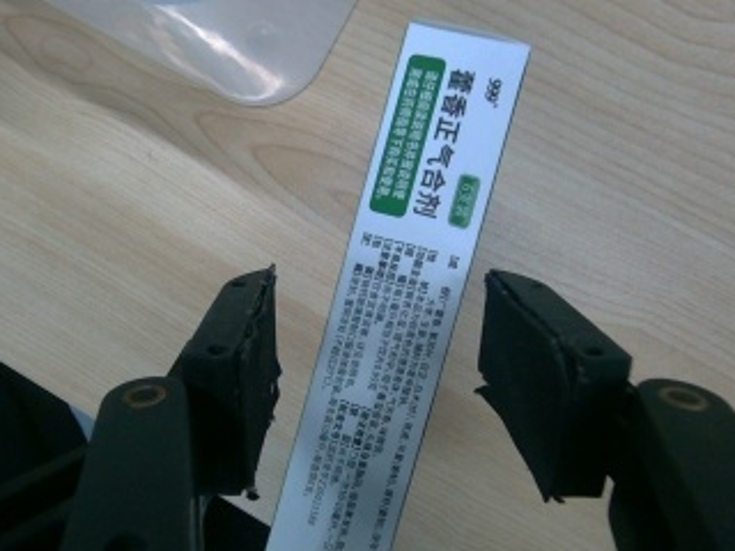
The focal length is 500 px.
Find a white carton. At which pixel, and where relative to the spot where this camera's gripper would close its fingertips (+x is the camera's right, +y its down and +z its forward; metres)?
(403, 311), offset (0.006, 0.001, -0.002)

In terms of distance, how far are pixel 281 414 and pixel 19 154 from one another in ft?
0.522

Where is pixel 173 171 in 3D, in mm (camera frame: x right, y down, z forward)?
(-82, -44, 205)

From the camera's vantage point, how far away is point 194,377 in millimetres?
71

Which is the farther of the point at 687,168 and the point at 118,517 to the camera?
the point at 687,168

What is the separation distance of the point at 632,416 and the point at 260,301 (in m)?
0.061

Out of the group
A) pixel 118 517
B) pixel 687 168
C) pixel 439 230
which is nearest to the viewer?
pixel 118 517

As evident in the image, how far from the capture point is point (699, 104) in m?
0.199

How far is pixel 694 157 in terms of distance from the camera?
0.654 feet

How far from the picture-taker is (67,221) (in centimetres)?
20.6

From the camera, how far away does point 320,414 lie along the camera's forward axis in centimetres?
11.2

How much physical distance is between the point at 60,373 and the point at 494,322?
193 mm

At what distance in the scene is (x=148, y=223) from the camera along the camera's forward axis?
20.5cm

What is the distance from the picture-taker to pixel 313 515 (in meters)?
0.113

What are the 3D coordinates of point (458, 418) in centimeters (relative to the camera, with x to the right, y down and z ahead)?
(3.6, 5.7, 20.1)

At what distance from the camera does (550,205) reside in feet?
0.658

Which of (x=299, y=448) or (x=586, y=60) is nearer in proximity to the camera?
(x=299, y=448)

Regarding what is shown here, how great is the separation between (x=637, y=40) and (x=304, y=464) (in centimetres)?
20.0
